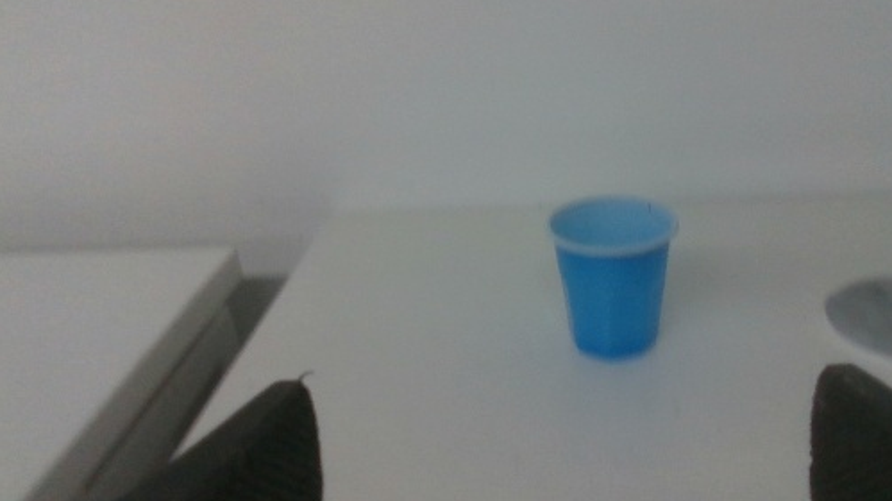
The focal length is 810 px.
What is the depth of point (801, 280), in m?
0.511
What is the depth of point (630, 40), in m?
0.593
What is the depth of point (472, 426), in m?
0.401
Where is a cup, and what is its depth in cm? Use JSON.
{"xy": [614, 231], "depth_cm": 46.0}
